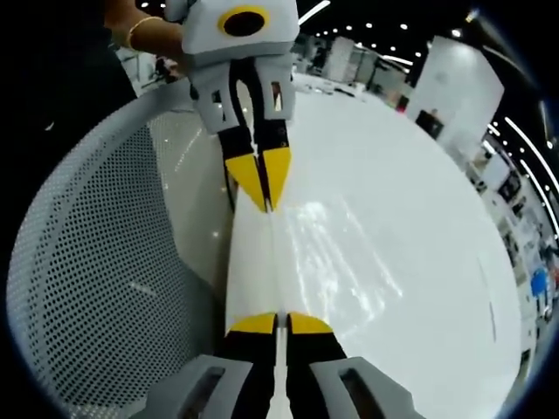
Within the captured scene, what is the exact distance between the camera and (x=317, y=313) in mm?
168

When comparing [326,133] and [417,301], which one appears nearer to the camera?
[417,301]

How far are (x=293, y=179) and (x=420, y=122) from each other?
2.63 m

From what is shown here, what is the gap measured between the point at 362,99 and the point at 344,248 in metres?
1.23

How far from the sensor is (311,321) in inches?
3.73

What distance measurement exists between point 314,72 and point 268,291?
551.2 centimetres

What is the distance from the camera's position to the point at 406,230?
260mm

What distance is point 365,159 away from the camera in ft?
1.24

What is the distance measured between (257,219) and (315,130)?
0.33 m

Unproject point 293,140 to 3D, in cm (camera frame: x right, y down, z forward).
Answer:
(3.0, -18.1, 37.1)

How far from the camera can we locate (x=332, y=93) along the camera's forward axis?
32.12 inches

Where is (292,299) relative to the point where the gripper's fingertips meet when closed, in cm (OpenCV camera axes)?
(0.1, 2.1, 4.7)

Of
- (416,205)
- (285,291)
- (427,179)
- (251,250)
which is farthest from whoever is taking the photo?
(427,179)

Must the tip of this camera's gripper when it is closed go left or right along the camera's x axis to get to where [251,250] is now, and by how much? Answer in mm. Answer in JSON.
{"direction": "left", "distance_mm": 43}

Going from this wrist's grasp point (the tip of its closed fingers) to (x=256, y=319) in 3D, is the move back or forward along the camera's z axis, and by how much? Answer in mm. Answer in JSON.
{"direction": "back", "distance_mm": 33}

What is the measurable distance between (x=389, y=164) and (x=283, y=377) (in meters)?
0.48

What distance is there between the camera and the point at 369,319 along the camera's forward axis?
168 millimetres

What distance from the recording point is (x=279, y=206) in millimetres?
246

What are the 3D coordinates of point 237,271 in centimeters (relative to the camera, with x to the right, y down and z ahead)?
(-4.4, 5.0, 18.3)

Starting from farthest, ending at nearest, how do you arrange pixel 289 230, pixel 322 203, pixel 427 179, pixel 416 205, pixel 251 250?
pixel 427 179
pixel 416 205
pixel 322 203
pixel 289 230
pixel 251 250

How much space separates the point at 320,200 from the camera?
266mm

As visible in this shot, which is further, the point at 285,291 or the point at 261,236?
the point at 261,236

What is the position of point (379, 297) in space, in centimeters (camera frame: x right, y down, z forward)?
(11.9, 8.8, 18.5)

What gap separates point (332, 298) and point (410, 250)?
16.4cm

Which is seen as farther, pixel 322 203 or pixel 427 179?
pixel 427 179

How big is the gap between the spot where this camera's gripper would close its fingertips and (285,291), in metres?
0.05

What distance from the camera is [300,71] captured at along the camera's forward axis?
3.47 meters
